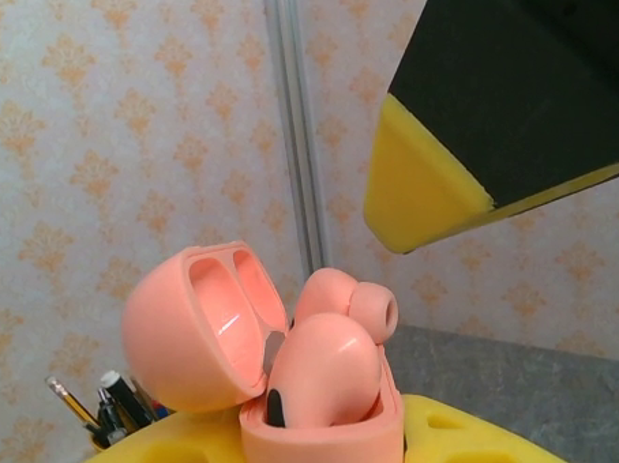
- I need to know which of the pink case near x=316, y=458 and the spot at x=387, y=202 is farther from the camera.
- The spot at x=387, y=202
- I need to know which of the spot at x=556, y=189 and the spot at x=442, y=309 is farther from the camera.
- The spot at x=442, y=309
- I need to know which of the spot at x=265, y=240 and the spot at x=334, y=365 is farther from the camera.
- The spot at x=265, y=240
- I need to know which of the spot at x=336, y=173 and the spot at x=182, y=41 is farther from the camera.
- The spot at x=336, y=173
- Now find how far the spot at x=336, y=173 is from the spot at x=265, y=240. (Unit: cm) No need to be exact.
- 15 centimeters
